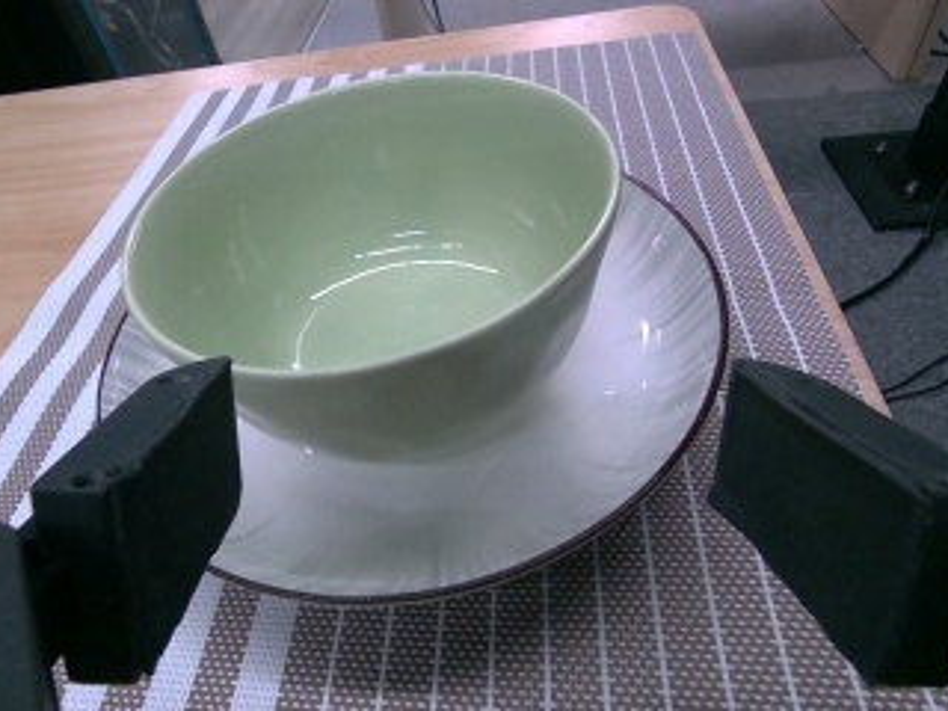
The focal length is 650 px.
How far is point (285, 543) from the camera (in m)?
0.17
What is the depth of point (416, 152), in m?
0.21
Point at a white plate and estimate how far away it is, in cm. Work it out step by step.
Location: (354, 531)
Endpoints: (250, 582), (721, 291)
Size in the image = √((721 − 250)² + (582 − 291)²) = 554 px
Real size ≈ 13.9 cm
Depth = focal length × real size / size in the image = 650 × 13.9 / 554 = 16.3 cm
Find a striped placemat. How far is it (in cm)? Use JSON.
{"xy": [659, 623], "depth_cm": 15.0}
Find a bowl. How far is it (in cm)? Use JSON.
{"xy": [368, 244], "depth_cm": 21.9}
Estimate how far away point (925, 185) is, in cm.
117.3
